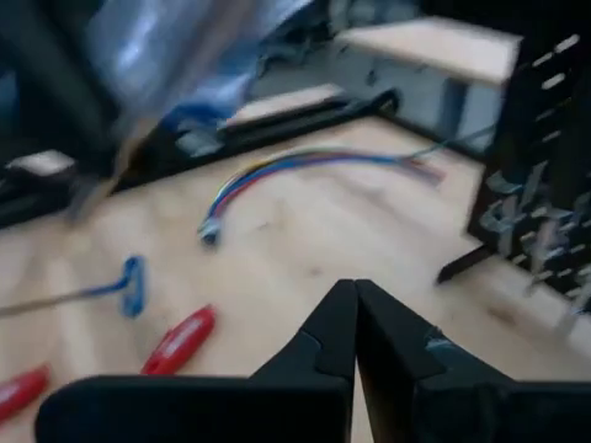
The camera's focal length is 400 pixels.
more distant of the spot at pixel 587,308 / the spot at pixel 153,383: spot at pixel 587,308
more distant of the spot at pixel 424,174 / the spot at pixel 280,260: spot at pixel 424,174
closest to lens, the spot at pixel 40,297 or the spot at pixel 493,204: spot at pixel 493,204
depth to the spot at pixel 277,59 (centimetres): 393
measured distance the spot at pixel 424,174 to the spot at pixel 40,297 (centimetres): 47
